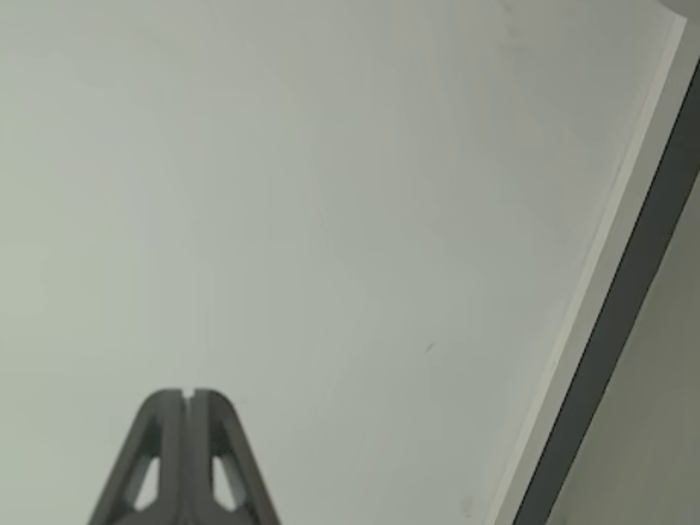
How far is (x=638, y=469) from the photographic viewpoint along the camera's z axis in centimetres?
76.3

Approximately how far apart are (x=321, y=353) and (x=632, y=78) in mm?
344

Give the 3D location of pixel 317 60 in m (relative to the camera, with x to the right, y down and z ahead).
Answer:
(-0.029, -0.156, 0.612)

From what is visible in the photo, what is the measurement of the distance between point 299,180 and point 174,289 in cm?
14.4

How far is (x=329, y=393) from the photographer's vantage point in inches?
29.19

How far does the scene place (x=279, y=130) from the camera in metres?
0.63

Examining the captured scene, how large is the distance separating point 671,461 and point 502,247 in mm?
248

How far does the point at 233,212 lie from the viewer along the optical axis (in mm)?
643

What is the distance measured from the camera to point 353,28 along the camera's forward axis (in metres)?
0.61

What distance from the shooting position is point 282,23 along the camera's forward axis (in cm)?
59.4

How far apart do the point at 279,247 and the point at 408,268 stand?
0.12 metres

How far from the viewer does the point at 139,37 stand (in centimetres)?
57.0

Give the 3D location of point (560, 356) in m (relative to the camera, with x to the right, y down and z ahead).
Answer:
(0.202, 0.095, 0.782)

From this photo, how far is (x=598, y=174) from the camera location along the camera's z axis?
717 mm

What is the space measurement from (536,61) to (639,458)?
38.6 cm

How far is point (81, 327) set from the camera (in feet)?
2.12

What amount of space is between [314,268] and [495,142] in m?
0.18

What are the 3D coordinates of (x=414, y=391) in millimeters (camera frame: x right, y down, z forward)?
(62, 129, 764)
